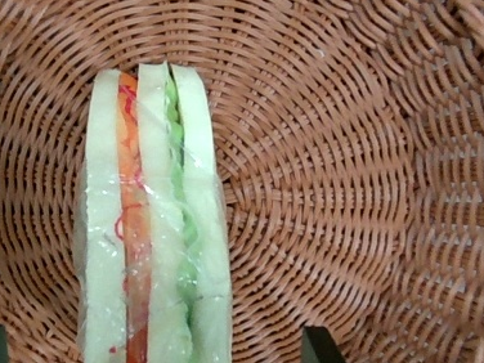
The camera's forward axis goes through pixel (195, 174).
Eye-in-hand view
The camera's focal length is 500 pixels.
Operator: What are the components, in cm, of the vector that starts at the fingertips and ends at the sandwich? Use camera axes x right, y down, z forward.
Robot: (-0.1, -1.6, 0.0)
